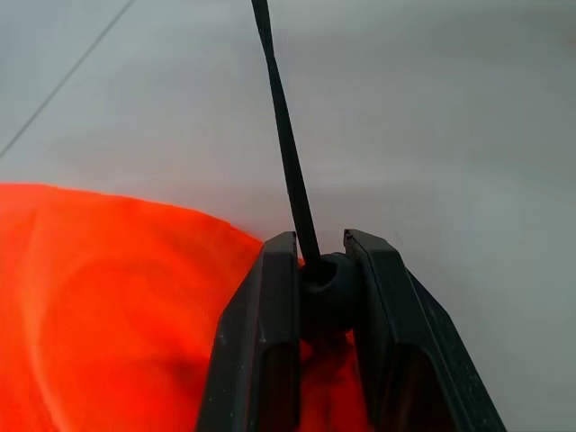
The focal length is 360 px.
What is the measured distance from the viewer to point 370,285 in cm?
7.1

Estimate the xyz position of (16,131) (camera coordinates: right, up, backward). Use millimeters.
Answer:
(-184, 59, -237)

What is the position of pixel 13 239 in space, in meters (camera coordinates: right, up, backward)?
(-0.118, -0.009, -0.150)

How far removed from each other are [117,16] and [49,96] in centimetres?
8.3

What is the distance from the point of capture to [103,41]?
0.260m

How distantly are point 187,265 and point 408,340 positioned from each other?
0.080 metres

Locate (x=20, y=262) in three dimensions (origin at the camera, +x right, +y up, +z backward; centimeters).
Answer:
(-10.8, -1.8, -14.1)

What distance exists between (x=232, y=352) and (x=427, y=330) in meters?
0.034

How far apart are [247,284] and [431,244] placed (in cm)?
6.5

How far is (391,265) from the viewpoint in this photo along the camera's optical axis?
0.237 ft

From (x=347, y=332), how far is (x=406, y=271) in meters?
0.021

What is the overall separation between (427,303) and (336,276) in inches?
0.76

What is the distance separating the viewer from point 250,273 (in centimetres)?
7.4

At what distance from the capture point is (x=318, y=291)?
76 mm

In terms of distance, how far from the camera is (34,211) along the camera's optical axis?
6.23 inches

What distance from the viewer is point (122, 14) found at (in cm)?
27.1

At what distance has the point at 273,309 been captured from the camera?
64 mm

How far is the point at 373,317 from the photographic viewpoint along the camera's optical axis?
6.8cm
